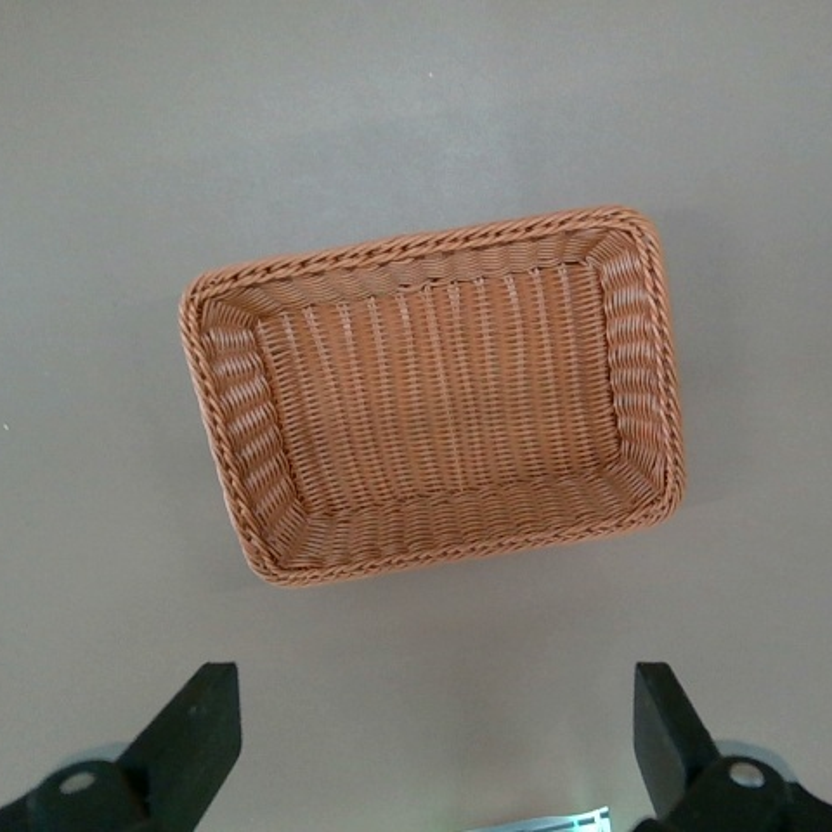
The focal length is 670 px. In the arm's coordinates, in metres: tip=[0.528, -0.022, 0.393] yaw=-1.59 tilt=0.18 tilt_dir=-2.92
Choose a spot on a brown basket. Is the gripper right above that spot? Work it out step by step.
Brown basket: pixel (423, 399)
Where the gripper would land: (445, 374)
Offset right in the picture ≈ -0.019 m
Offset up in the picture ≈ -0.020 m
Picture right, in the arm's axes = (cos(yaw), sin(yaw)) = (cos(-1.59), sin(-1.59)) = (-0.019, -1.000)
Picture up, in the arm's axes = (-sin(yaw), cos(yaw)) = (1.000, -0.019)
Move = offset right × picture right + offset up × picture up = -0.019 × (-0.019, -1.000) + (-0.020) × (1.000, -0.019) = (-0.020, 0.019) m
Goal = tip + move = (0.528, -0.022) + (-0.020, 0.019) = (0.508, -0.003) m
Length of the move = √((-0.020)² + 0.019²) = 0.028 m
Lined up (within 0.02 m)? 0.028 ≥ 0.02, so no
